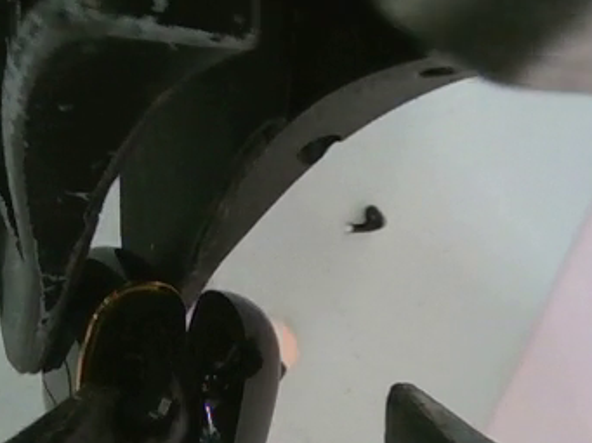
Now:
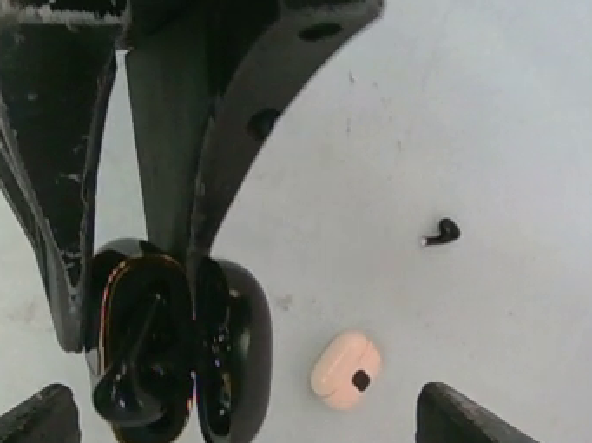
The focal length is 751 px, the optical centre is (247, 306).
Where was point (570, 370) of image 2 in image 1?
[466, 361]
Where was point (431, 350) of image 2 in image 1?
[344, 336]
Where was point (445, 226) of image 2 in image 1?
[370, 214]
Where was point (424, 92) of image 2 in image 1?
hidden
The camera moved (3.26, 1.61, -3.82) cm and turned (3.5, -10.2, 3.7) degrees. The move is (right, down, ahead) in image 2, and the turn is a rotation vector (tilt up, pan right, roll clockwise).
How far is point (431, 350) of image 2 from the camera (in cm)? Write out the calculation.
Same point in image 1: (344, 336)
Lens distortion: small
With the camera's turn undone = (344, 336) rotated by (-3.5, 10.2, -3.7) degrees = (489, 373)
Disparity in x = 489 − 431 = 58 px
Pixels from centre = 489 − 247 = 242 px
Depth = (focal length × move right − pixels from centre × move ahead) / disparity = (751 × 3.26 − 242 × (-3.82)) / 58 = (2448.26 − (-924.44)) / 58 = 3372.7 / 58 = 58.1 cm
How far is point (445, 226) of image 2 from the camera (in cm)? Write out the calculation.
Same point in image 1: (370, 214)
Lens distortion: small
With the camera's turn undone = (370, 214) rotated by (-3.5, 10.2, -3.7) degrees = (507, 245)
Disparity in x = 507 − 445 = 62 px
Pixels from centre = 507 − 247 = 260 px
Depth = (focal length × move right − pixels from centre × move ahead) / disparity = (751 × 3.26 − 260 × (-3.82)) / 62 = (2448.26 − (-993.2)) / 62 = 3441.46 / 62 = 55.5 cm
